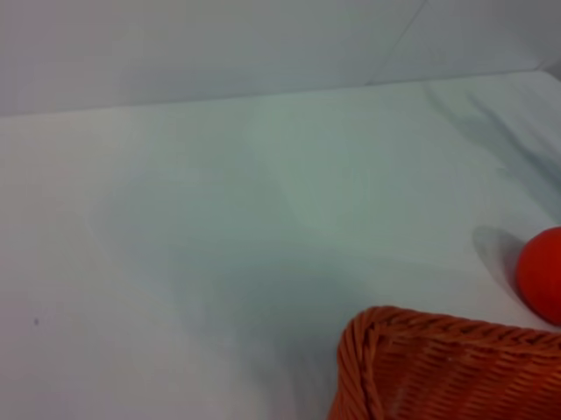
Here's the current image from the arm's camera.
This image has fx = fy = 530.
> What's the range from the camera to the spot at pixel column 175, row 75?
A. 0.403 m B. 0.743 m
A
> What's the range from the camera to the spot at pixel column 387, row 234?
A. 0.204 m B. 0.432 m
B
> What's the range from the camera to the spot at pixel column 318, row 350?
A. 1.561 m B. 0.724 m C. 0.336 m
C
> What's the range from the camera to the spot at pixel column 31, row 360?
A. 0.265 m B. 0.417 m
A
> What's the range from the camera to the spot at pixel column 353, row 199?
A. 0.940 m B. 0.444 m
B
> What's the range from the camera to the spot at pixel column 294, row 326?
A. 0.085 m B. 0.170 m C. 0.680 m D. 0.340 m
D
